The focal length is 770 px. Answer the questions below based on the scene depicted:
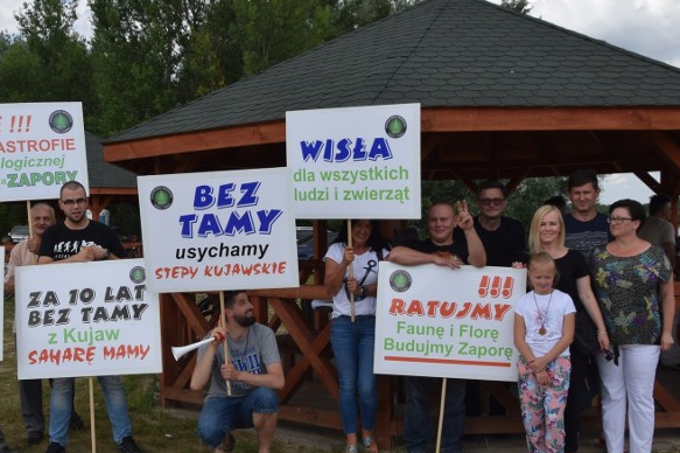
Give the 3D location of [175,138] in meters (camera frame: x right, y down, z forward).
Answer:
(-1.40, -0.75, 6.48)

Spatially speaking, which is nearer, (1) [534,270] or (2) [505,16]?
(1) [534,270]

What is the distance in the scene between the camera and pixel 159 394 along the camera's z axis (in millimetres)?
7252

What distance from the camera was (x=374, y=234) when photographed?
5593 millimetres

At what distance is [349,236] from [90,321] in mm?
1863

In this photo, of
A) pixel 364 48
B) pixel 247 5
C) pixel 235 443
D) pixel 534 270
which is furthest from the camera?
pixel 247 5

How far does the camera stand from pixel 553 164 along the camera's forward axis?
10.5 metres

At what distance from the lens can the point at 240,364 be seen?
5.05 m

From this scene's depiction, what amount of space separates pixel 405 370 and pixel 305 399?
2367 mm

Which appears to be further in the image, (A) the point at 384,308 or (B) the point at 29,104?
(B) the point at 29,104

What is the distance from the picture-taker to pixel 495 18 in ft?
24.0

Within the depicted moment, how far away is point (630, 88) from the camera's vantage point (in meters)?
5.76

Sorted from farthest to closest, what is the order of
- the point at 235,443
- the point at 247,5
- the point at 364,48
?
the point at 247,5, the point at 364,48, the point at 235,443

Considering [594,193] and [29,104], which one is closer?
[594,193]

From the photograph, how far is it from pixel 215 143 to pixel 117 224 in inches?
1059

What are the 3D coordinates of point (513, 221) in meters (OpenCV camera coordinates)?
(1.22, -0.03, 5.52)

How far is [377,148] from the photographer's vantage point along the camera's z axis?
16.8ft

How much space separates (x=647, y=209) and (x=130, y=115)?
857 inches

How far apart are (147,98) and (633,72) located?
904 inches

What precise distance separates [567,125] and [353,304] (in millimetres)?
1922

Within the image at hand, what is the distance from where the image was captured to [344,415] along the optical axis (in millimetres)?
5333

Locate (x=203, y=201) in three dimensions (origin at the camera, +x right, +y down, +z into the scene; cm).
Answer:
(-87, -16, 486)

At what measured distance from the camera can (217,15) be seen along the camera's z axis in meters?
28.3
